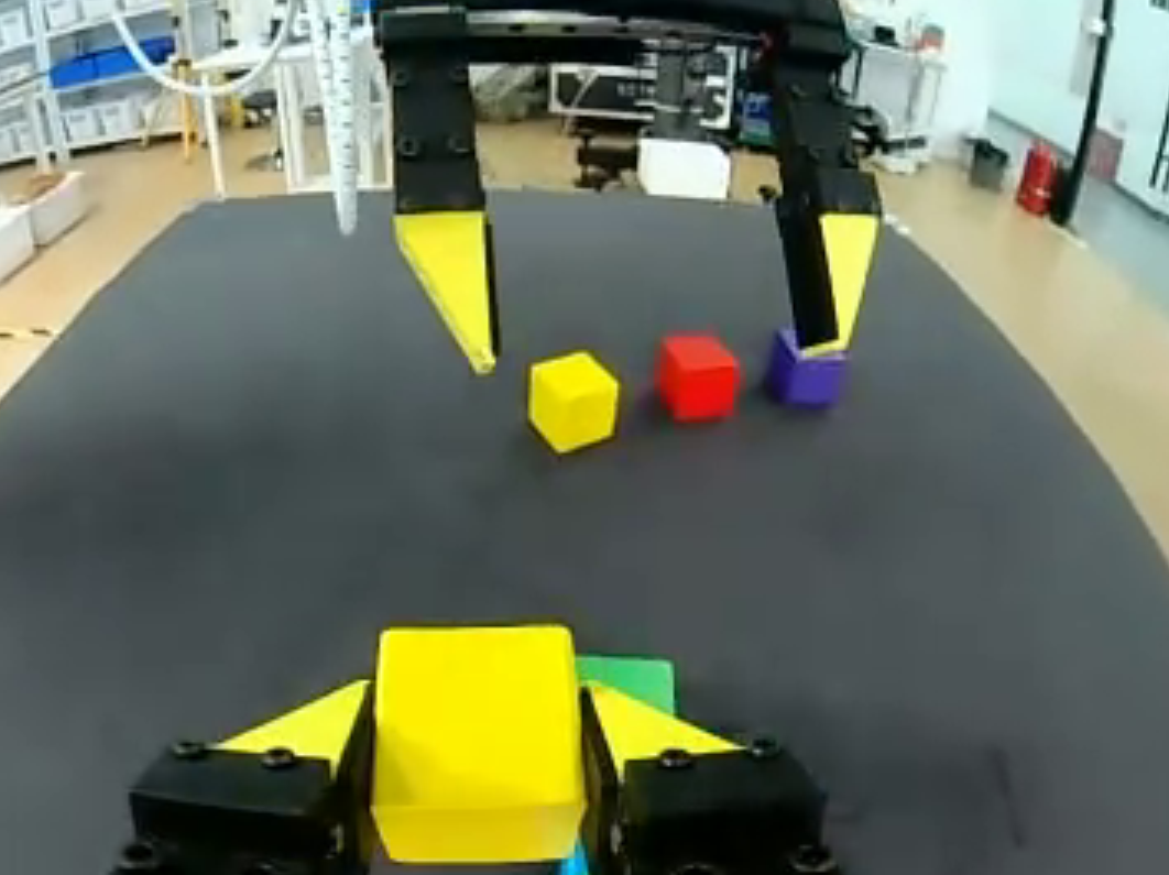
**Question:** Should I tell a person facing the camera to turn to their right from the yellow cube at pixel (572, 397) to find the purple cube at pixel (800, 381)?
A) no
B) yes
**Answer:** A

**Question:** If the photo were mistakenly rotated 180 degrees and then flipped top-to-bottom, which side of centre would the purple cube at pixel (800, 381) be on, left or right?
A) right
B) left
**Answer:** B

